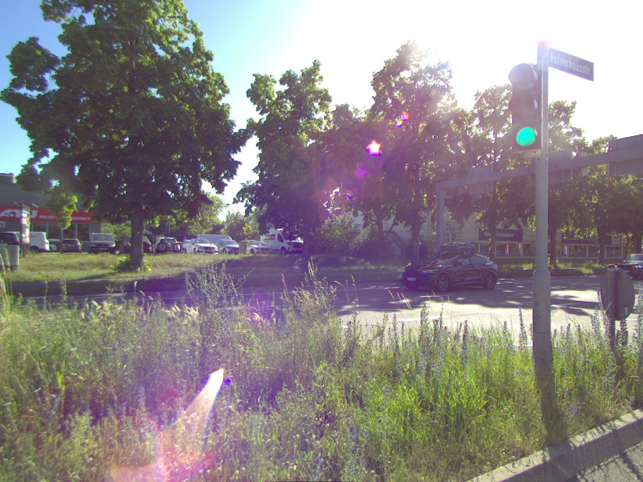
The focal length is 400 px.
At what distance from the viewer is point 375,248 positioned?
124ft

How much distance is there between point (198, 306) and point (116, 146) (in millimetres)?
14248

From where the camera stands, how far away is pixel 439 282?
16.1m

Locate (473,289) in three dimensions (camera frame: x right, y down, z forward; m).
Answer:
(5.92, 1.84, 15.57)

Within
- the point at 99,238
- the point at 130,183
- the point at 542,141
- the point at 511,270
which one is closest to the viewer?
the point at 542,141

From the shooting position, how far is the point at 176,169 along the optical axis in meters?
20.0

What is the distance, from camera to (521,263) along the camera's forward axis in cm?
3748

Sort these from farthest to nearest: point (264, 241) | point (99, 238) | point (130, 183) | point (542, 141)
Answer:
point (264, 241) > point (99, 238) > point (130, 183) > point (542, 141)

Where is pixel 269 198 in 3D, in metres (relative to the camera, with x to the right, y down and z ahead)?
(-3.10, -2.43, 23.66)

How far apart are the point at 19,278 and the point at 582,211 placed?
154ft

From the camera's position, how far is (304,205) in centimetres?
2468

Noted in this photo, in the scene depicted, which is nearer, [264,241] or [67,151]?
[67,151]

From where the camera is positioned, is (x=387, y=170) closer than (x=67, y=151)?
No

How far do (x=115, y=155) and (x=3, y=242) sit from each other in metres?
10.9

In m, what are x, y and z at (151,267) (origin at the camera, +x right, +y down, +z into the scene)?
(-9.08, 1.38, 20.90)

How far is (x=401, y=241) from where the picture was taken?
1798 inches

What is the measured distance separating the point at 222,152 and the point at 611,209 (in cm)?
4431

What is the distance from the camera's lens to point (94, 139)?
22299 millimetres

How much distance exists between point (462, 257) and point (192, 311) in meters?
12.4

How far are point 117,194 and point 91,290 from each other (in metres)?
6.78

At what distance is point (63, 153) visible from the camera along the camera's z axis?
741 inches

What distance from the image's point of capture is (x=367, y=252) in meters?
37.7
